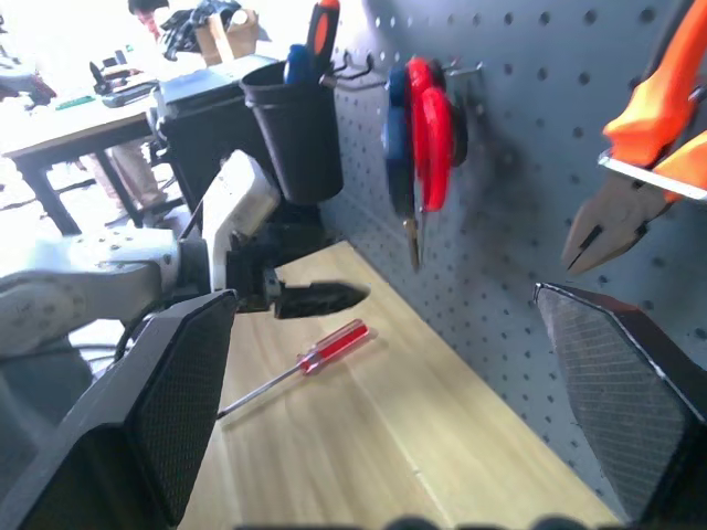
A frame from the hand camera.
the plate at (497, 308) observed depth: Not in view.
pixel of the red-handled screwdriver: (315, 356)
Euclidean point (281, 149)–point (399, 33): 15.0 centimetres.
